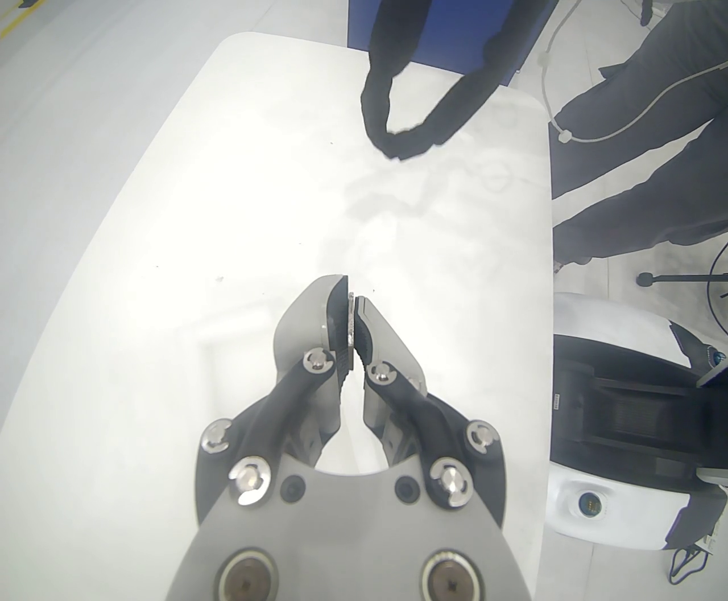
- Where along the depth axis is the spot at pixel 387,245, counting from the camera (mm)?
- about 352 millimetres
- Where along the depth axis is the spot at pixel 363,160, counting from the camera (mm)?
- about 392 millimetres
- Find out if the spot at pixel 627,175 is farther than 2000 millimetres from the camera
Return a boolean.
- false
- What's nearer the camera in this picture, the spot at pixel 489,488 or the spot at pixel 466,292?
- the spot at pixel 489,488
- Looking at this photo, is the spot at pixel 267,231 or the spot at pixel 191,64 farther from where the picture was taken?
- the spot at pixel 191,64
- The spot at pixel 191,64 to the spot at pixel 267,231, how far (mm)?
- about 1606 millimetres
